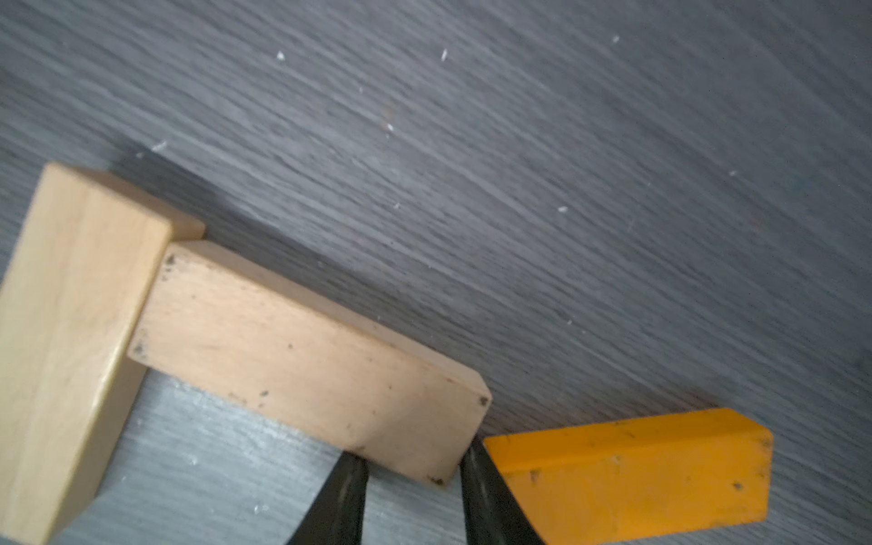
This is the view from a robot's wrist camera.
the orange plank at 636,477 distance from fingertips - 0.06 m
